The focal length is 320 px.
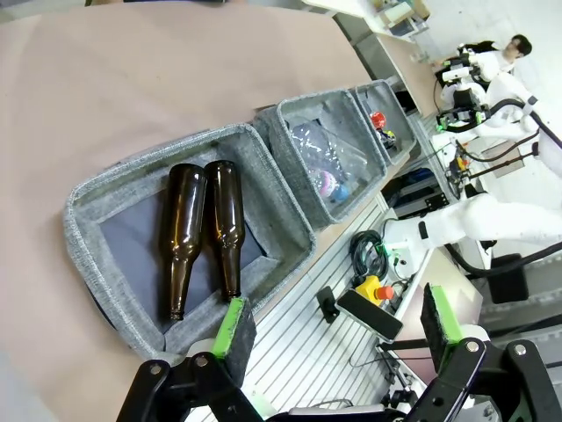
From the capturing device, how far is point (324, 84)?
2.638 ft

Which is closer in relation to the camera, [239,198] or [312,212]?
[239,198]

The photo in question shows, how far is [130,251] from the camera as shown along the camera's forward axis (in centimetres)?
36.2

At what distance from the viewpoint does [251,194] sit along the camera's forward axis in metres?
0.491

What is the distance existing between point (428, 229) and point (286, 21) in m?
0.746

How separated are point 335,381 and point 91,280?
65.3 centimetres

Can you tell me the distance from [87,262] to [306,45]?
80.3 centimetres

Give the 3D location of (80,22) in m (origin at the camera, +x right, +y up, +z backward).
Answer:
(-0.326, 0.314, -0.374)

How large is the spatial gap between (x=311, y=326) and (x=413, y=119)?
5.864 feet

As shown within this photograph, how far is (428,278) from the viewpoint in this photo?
39.94 inches

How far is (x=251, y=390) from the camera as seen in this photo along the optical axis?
0.554m

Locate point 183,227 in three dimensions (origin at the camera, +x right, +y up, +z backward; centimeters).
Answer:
(-11.8, -1.4, -37.6)

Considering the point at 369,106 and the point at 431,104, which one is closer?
the point at 369,106

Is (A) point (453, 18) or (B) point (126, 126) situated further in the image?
(A) point (453, 18)

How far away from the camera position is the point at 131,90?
42.1 centimetres

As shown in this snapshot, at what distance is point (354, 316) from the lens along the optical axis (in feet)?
2.234

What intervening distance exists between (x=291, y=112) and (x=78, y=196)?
43.9cm

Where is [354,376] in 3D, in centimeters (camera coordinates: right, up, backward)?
(19.9, -43.6, -77.3)

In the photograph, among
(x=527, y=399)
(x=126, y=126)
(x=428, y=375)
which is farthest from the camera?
(x=428, y=375)

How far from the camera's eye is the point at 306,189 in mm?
494

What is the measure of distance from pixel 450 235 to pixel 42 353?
3.261ft

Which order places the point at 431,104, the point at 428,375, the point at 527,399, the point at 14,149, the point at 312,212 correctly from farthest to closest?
the point at 431,104
the point at 428,375
the point at 312,212
the point at 14,149
the point at 527,399

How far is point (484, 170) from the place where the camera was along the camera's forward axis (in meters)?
2.370
